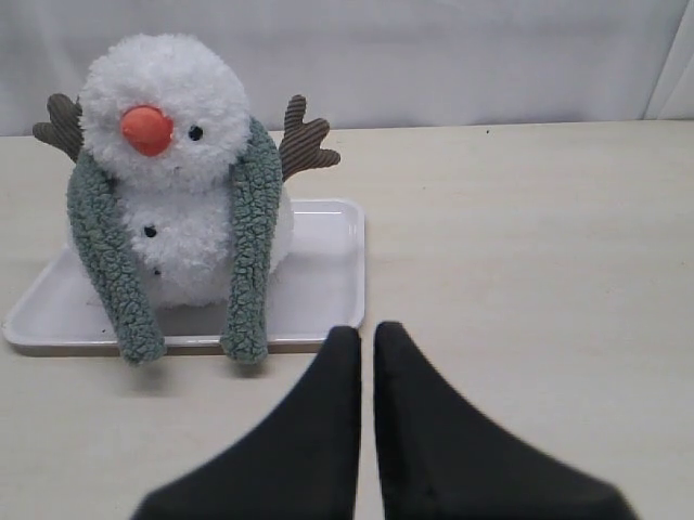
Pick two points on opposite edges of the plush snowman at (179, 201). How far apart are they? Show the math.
Actual size: about 18.0 cm
Edge pixels: (178, 35), (180, 304)
Apparent size = sqrt((180 - 178)^2 + (304 - 35)^2) = 269 px
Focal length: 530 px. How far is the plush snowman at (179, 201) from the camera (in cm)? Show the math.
Distance from the camera = focal length * actual size / apparent size = 530 * 18.0 / 269 = 35.5 cm
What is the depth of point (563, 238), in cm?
47.9
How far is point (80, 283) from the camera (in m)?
0.442
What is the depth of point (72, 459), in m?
0.309
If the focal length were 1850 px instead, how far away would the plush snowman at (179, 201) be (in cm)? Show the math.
Distance from the camera = focal length * actual size / apparent size = 1850 * 18.0 / 269 = 123.8 cm
